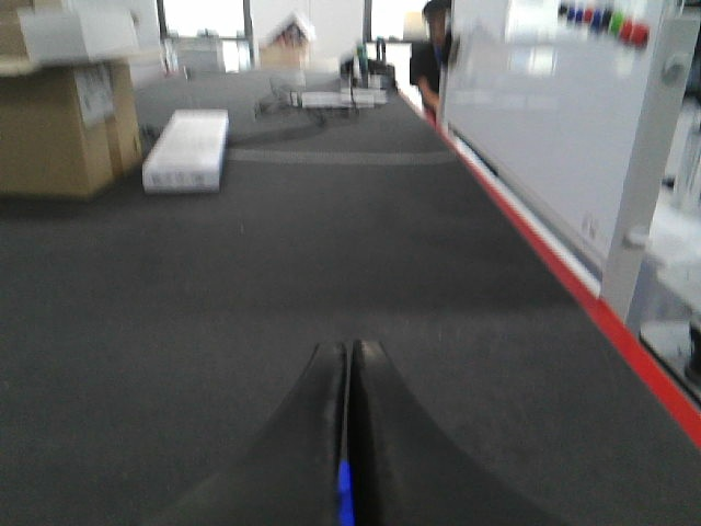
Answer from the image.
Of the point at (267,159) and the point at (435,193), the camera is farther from the point at (267,159).
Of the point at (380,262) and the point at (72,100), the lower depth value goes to the point at (380,262).
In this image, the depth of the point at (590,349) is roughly 23 inches.
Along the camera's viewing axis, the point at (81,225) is 35 inches out.
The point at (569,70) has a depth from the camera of 32 inches.
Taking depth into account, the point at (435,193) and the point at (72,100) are 26 inches apart.
